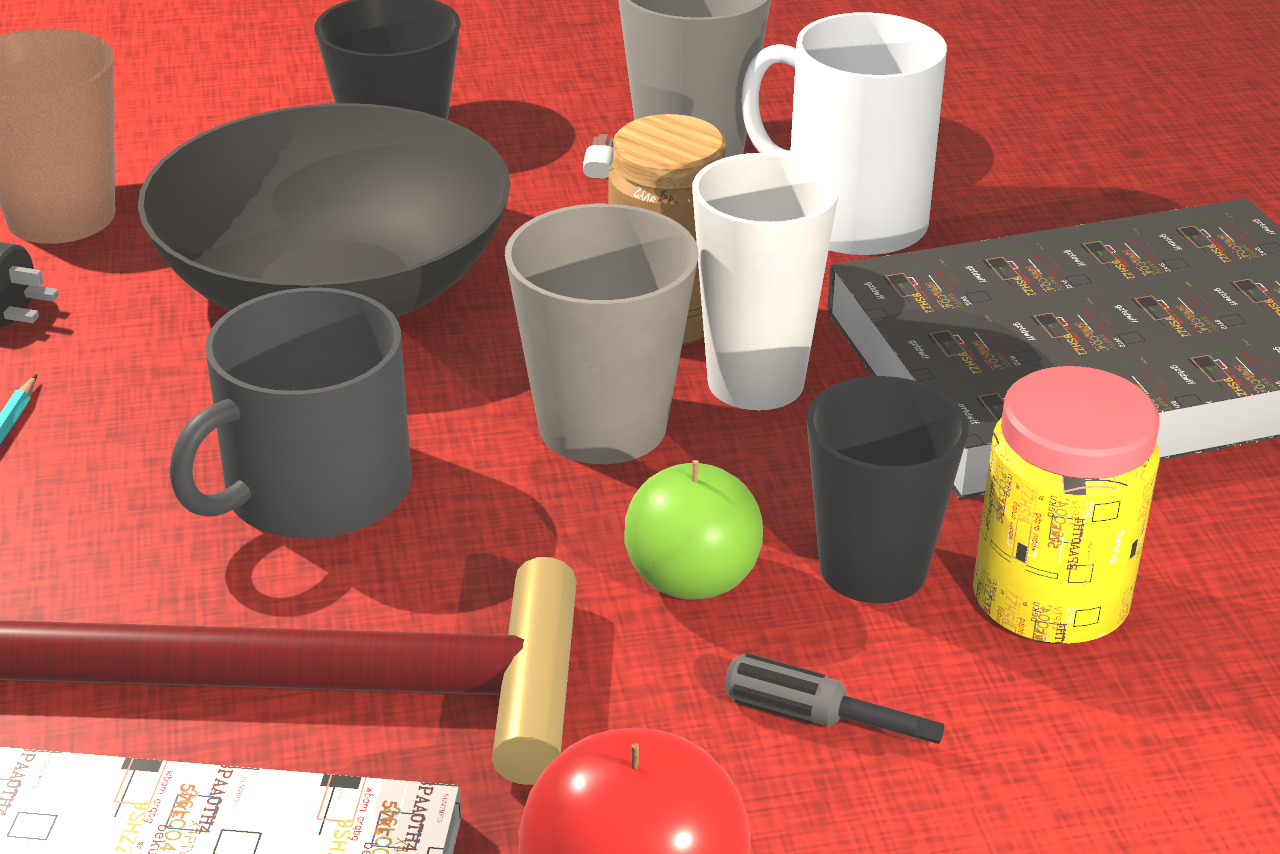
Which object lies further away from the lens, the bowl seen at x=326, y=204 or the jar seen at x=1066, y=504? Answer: bowl
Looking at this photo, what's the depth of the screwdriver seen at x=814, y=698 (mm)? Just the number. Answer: 827
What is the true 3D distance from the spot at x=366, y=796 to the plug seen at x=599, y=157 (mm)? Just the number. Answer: 531
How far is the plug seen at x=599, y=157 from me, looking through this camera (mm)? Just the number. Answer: 1208
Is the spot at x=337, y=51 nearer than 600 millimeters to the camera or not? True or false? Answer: False
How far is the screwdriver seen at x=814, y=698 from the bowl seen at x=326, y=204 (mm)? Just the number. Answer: 476
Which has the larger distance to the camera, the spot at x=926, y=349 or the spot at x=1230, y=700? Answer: spot at x=926, y=349
